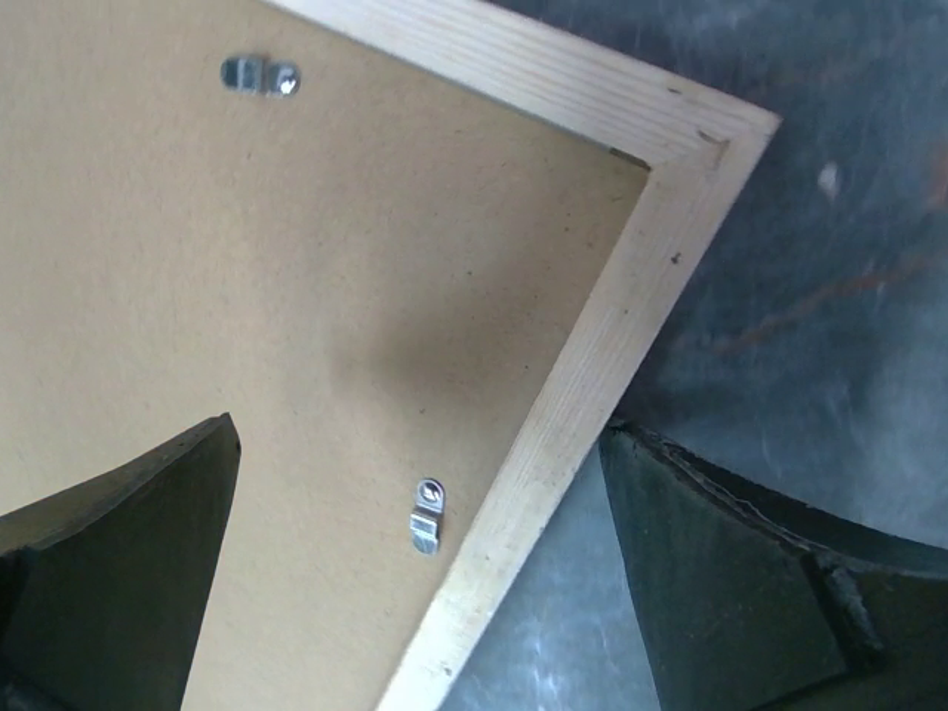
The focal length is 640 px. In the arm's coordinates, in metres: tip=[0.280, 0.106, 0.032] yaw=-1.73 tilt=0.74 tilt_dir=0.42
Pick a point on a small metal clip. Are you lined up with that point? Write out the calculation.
Small metal clip: at (428, 499)
Spot straight below the gripper: (452, 402)
Gap right in the picture ≈ -0.006 m
Gap up in the picture ≈ -0.030 m
Picture right, in the arm's axes = (cos(yaw), sin(yaw)) = (cos(-1.73), sin(-1.73)) = (-0.159, -0.987)
Picture up, in the arm's axes = (-sin(yaw), cos(yaw)) = (0.987, -0.159)
Move = gap right × picture right + gap up × picture up = -0.006 × (-0.159, -0.987) + (-0.030) × (0.987, -0.159) = (-0.029, 0.011) m
Target = tip + move = (0.280, 0.106) + (-0.029, 0.011) = (0.251, 0.117) m
Distance to move = √((-0.029)² + 0.011²) = 0.031 m
Lined up (within 0.02 m)? 0.031 ≥ 0.02, so no
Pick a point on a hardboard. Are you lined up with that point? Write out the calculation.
Hardboard: at (128, 251)
Spot straight below the gripper: (452, 402)
Gap right in the picture ≈ -0.113 m
Gap up in the picture ≈ 0.034 m
Picture right, in the arm's axes = (cos(yaw), sin(yaw)) = (cos(-1.73), sin(-1.73)) = (-0.159, -0.987)
Picture up, in the arm's axes = (-sin(yaw), cos(yaw)) = (0.987, -0.159)
Move = gap right × picture right + gap up × picture up = -0.113 × (-0.159, -0.987) + 0.034 × (0.987, -0.159) = (0.052, 0.106) m
Target = tip + move = (0.280, 0.106) + (0.052, 0.106) = (0.332, 0.212) m
Distance to move = √(0.052² + 0.106²) = 0.118 m
Lined up (within 0.02 m)? 0.118 ≥ 0.02, so no
